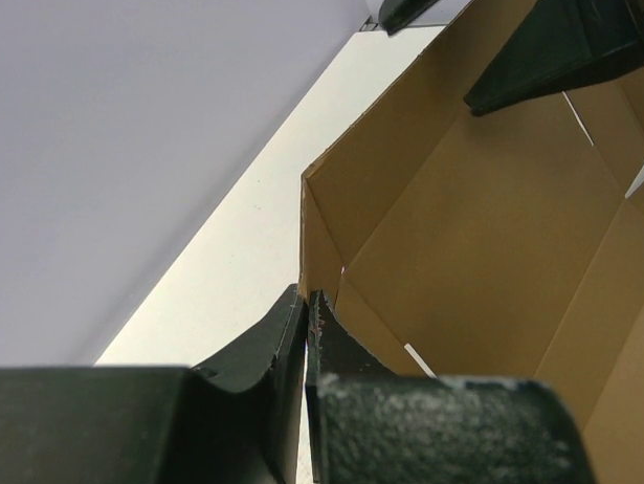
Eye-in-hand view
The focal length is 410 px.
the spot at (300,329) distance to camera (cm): 10.0
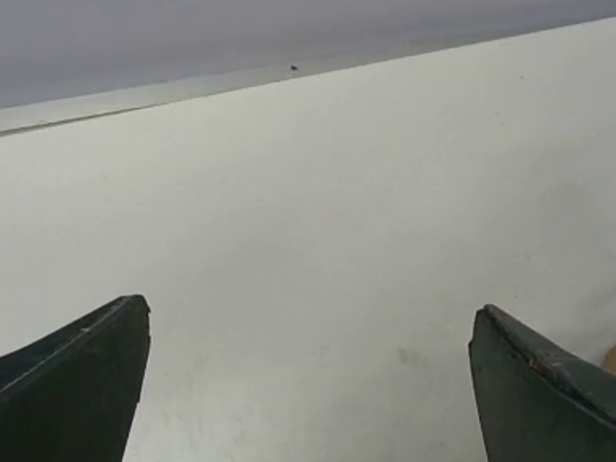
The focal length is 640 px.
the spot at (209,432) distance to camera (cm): 41.8
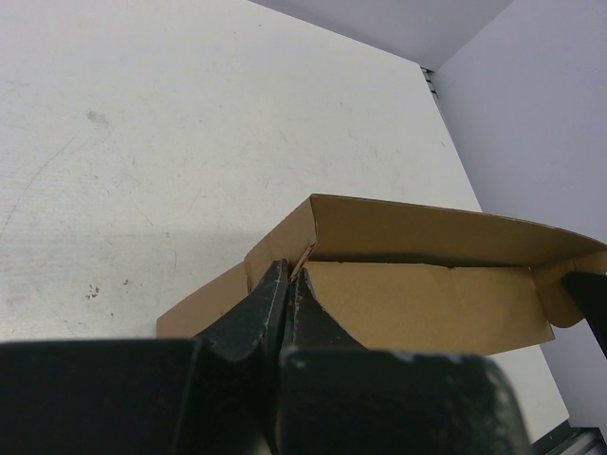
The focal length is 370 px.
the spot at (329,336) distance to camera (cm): 7.8
